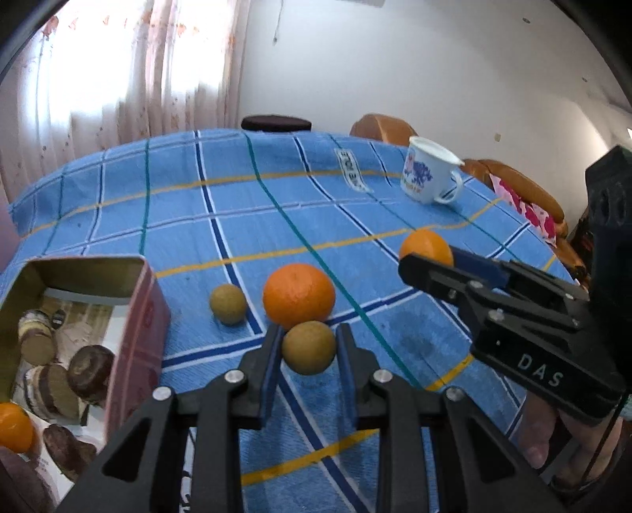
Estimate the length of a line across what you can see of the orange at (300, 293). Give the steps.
Actual span ≈ 4.7 cm
Edges: (263, 303), (333, 286)
Apparent span = √((333 - 263)² + (303 - 286)²) = 72 px
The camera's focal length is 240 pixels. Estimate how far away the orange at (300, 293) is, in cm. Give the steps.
Distance = focal length × actual span / apparent span = 240 × 4.7 / 72 = 15.7 cm
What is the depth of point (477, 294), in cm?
8.7
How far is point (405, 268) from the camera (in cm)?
13.0
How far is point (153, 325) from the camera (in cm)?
11.9
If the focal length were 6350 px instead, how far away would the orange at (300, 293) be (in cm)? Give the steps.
Distance = focal length × actual span / apparent span = 6350 × 4.7 / 72 = 414.5 cm
